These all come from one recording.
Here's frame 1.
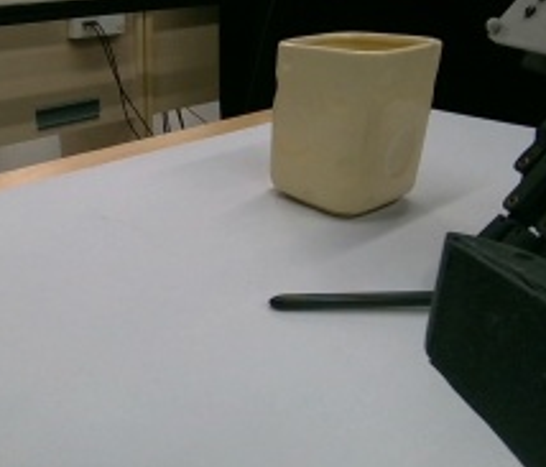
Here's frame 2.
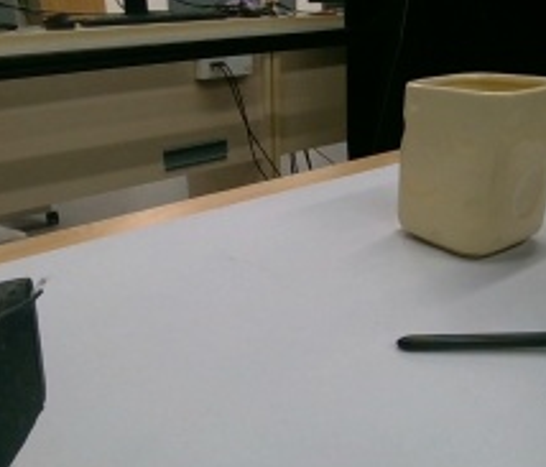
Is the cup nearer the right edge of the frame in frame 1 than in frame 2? no
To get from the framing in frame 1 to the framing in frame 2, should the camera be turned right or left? left
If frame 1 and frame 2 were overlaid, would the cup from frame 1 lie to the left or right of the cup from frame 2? left
